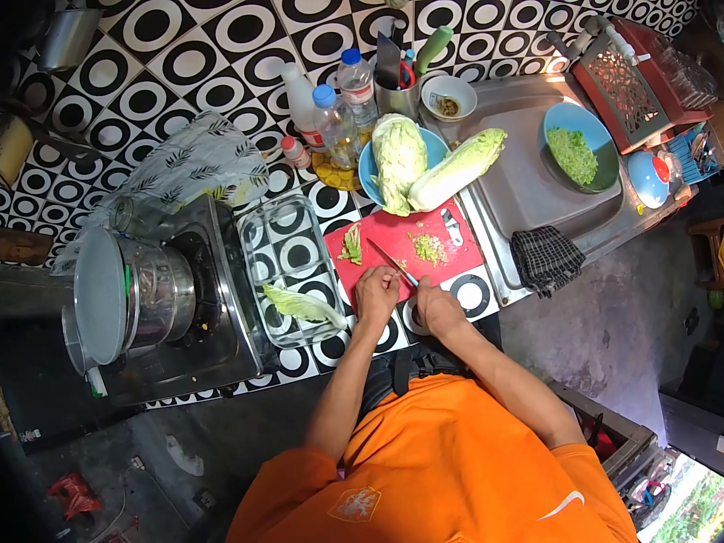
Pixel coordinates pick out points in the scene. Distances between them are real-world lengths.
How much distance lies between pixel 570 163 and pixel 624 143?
0.889 feet

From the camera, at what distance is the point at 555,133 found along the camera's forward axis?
422 mm

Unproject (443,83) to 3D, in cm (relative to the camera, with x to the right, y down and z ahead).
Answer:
(16.5, -40.4, 47.7)

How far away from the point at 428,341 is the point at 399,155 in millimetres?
342

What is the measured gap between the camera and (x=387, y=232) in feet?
1.788

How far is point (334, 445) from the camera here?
358 mm

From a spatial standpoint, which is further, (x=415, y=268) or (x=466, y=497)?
(x=415, y=268)

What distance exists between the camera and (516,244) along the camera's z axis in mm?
492

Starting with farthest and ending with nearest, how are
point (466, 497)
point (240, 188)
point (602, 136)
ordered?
point (240, 188)
point (602, 136)
point (466, 497)

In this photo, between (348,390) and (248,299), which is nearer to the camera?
(348,390)

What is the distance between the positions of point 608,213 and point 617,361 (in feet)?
4.206

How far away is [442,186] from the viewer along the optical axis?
1.362 feet

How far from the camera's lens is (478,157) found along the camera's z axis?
0.391 m

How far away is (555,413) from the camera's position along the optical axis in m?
0.256

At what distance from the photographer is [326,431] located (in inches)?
14.28

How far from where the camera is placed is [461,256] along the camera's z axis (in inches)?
20.69

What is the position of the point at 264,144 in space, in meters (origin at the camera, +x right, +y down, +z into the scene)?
(-0.222, -0.278, 0.545)

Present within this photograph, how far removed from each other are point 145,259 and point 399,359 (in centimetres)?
42.9

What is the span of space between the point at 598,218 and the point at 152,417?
2.508 metres

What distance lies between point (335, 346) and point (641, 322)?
1770 mm

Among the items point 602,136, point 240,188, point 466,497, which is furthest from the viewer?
point 240,188

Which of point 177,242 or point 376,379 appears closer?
point 376,379

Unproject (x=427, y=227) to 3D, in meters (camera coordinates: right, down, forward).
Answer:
(0.127, -0.085, 0.528)
